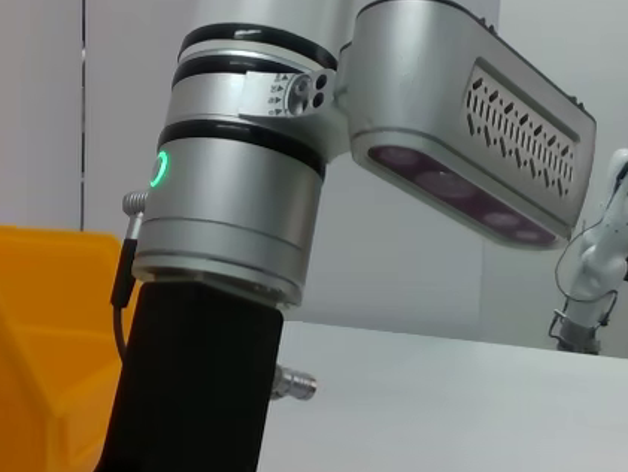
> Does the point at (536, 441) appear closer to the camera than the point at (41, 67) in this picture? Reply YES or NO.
YES
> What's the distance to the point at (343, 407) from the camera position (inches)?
24.2 inches
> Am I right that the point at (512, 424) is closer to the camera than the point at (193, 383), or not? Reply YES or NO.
NO
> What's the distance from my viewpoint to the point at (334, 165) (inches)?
33.5 inches
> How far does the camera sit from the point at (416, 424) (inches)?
23.1 inches
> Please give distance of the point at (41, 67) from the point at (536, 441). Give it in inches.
21.6 inches
